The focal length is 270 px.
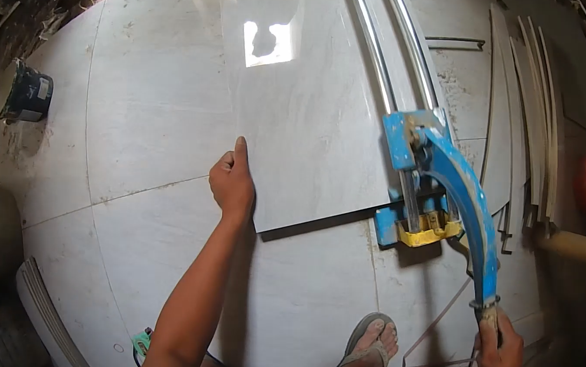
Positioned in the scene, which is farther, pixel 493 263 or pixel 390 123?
pixel 390 123

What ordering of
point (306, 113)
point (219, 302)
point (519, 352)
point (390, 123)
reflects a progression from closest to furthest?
point (519, 352) → point (219, 302) → point (390, 123) → point (306, 113)

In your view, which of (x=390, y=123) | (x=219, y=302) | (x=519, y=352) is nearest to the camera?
(x=519, y=352)

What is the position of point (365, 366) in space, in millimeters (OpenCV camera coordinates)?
(135, 361, 427)

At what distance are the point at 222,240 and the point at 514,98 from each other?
0.701m

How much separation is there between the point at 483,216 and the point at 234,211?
0.352 metres

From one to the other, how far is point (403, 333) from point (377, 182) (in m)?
0.345

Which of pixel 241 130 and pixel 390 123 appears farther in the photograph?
pixel 241 130

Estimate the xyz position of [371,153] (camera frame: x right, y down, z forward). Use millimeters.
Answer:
(134, -53, 448)

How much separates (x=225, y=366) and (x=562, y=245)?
846mm

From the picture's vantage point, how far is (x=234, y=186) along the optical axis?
422 mm

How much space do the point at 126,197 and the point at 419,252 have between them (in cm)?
62.2

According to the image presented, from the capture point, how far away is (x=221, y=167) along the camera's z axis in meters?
0.433

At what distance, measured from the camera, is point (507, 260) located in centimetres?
48.6

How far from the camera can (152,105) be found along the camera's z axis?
488mm

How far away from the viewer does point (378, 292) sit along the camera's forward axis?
485mm

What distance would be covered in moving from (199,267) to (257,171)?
0.604 ft

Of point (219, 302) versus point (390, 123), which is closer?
point (219, 302)

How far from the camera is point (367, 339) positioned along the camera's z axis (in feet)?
1.476

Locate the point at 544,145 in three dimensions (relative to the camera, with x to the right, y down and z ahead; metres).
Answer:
(0.591, -0.115, 0.423)

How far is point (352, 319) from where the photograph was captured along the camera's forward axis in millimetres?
486

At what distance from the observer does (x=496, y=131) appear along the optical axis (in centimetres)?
46.3

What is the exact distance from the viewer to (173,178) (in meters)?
0.490
